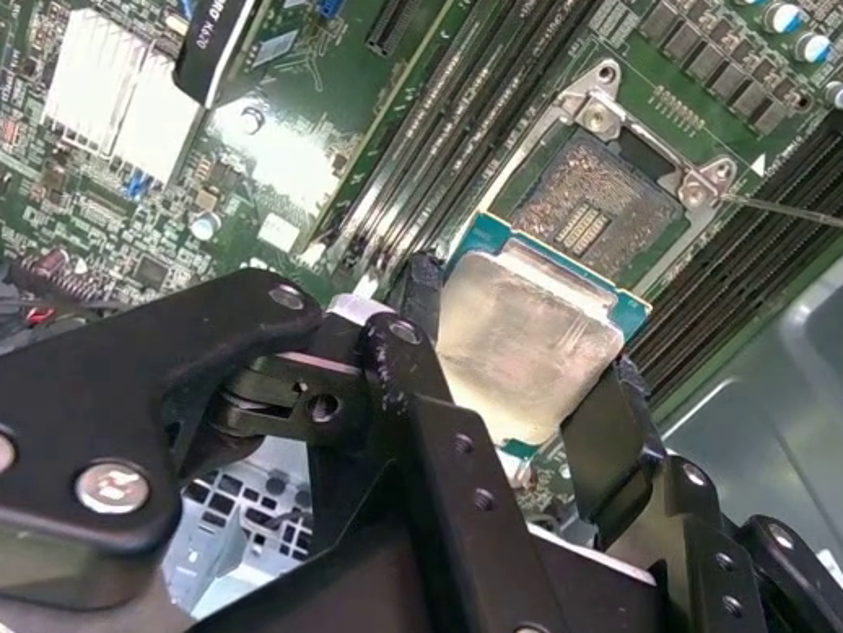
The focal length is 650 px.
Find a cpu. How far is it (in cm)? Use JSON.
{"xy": [524, 337], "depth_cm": 14.2}
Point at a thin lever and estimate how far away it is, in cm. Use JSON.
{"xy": [809, 213], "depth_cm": 23.7}
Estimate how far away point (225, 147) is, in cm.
23.1
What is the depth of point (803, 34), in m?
0.207
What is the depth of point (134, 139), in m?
0.223
